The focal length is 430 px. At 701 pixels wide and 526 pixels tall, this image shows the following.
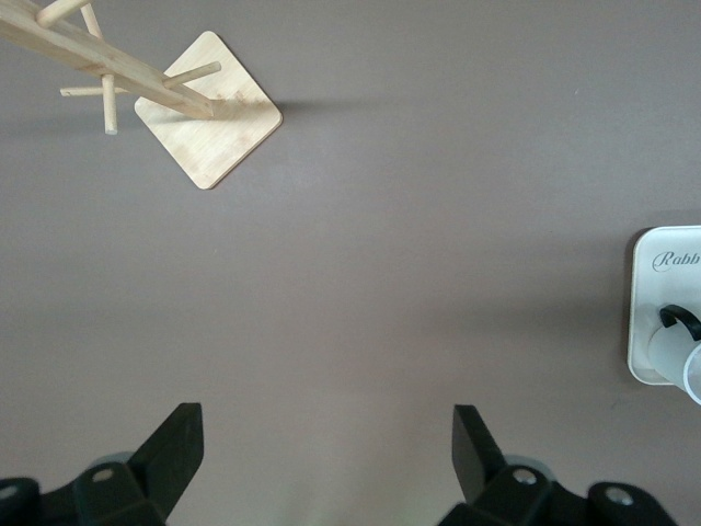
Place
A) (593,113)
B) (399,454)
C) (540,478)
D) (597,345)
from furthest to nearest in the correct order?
(399,454) > (597,345) > (593,113) > (540,478)

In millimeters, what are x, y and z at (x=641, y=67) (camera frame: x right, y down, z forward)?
(368, -257, 539)

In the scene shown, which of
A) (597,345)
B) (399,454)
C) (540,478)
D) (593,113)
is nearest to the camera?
(540,478)

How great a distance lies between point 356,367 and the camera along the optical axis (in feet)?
2.095

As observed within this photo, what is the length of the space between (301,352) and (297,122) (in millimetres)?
336

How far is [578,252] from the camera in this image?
0.581 meters

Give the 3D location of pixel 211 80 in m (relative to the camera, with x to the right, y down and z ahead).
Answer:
(-0.199, -0.262, 0.590)

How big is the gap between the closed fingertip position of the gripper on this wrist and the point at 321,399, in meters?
0.509

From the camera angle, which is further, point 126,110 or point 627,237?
point 126,110

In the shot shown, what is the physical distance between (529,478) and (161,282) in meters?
0.644

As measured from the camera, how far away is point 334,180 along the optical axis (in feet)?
1.971

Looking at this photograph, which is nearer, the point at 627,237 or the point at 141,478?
the point at 141,478

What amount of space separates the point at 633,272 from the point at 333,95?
1.555 ft

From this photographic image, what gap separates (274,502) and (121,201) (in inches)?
21.06

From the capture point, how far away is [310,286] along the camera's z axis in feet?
2.058

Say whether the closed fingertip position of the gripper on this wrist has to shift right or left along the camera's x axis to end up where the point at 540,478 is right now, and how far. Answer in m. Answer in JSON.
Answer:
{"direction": "right", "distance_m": 0.056}

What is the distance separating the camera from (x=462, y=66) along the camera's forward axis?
0.561 metres

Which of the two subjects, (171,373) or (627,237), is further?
(171,373)

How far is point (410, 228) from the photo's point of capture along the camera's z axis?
600 mm

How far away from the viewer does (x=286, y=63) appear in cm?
58.3

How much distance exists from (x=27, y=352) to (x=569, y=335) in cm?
84.9

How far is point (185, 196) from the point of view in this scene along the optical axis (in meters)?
0.627

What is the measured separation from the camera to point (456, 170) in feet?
1.908

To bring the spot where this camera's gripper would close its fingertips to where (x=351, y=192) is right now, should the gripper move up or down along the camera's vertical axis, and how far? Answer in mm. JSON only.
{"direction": "up", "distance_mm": 169}

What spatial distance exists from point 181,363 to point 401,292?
364 mm

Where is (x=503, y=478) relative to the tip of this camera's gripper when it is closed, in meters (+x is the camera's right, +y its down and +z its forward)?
(0.048, -0.009, -0.058)

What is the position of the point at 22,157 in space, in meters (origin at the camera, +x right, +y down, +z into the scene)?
(-0.507, -0.169, 0.643)
